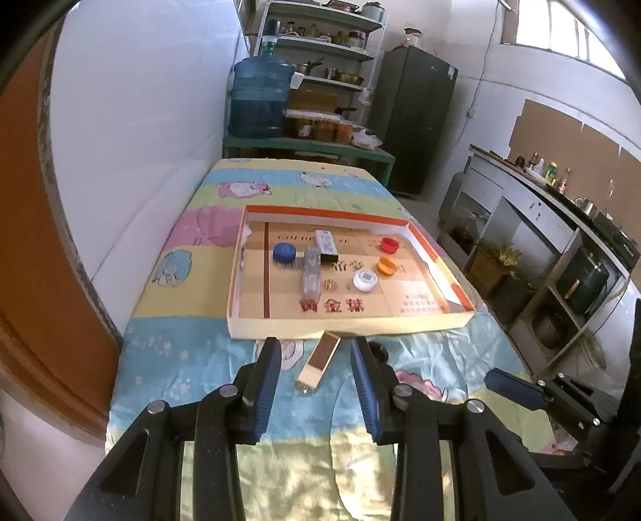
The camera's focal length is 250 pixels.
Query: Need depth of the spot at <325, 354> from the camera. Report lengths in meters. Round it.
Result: 0.21
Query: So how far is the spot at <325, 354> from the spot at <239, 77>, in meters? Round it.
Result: 1.08
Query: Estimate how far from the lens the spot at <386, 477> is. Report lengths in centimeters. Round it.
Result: 15
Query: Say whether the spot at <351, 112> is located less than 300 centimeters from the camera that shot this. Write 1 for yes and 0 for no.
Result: 1
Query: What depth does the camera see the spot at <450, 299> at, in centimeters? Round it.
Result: 32
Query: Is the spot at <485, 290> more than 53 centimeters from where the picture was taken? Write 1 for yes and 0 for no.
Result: 1
